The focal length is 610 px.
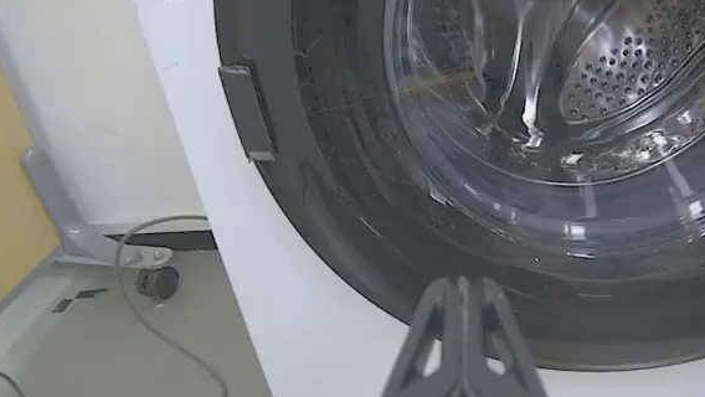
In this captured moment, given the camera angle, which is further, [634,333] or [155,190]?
[155,190]

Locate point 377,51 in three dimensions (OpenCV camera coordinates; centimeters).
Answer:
(1.7, -9.6, 41.2)

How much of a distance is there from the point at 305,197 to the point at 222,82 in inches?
3.53

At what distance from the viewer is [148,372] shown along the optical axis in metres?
0.93

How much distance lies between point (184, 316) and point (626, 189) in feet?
2.57

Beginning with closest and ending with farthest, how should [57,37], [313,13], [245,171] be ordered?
1. [313,13]
2. [245,171]
3. [57,37]

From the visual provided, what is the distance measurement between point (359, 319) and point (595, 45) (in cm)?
28.7

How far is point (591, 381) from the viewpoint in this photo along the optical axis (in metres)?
0.51

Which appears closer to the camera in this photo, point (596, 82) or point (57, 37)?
point (596, 82)

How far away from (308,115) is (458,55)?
11.3 centimetres

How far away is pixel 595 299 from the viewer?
0.43 metres

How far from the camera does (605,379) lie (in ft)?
1.66

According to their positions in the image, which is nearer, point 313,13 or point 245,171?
point 313,13

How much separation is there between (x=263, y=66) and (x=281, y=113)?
0.03m

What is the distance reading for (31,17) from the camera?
101.6 centimetres

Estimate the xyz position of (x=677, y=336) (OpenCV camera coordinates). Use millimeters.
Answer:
(244, 104, 417)

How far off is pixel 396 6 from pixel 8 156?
843mm

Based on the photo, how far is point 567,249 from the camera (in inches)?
17.60

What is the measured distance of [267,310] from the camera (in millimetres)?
529

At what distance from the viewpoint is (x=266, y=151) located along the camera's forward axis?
41.0 centimetres

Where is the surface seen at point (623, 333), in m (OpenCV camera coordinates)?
(0.204, 0.102, 0.427)

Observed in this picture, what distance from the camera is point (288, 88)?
39.8 centimetres

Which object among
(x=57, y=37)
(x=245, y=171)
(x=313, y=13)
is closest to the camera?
(x=313, y=13)
